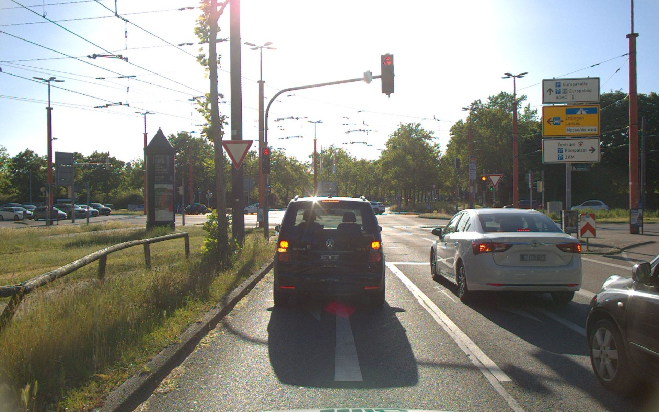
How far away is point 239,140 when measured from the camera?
14.5 meters

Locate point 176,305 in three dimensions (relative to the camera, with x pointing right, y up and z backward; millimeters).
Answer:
(-2115, -1309, -7427)

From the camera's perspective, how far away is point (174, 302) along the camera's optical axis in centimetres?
747

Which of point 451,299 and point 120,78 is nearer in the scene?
point 451,299

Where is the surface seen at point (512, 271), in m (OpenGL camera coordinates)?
(2.60, -0.96, -8.12)

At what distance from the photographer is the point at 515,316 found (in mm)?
7760

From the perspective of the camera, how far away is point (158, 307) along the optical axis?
7.06 m

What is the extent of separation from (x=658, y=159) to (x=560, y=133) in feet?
157

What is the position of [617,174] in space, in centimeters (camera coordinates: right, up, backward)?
(3349, 318, -6569)

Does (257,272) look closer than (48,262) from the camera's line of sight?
Yes

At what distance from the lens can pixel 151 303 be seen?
23.0 ft

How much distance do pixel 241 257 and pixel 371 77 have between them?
692 centimetres

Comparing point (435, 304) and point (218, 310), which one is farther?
point (435, 304)

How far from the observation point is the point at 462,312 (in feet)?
26.1

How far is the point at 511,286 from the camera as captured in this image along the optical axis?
8104mm

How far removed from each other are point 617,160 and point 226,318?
6664 cm

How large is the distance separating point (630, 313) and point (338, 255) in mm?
4198

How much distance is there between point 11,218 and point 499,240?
2629 inches

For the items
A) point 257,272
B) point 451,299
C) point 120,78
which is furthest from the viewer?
point 120,78

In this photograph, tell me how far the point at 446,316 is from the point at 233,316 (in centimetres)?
296

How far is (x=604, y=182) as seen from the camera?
6619 centimetres

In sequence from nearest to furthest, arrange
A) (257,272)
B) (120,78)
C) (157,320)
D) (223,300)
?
(157,320)
(223,300)
(257,272)
(120,78)

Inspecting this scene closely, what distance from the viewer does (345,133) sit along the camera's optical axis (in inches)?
1209
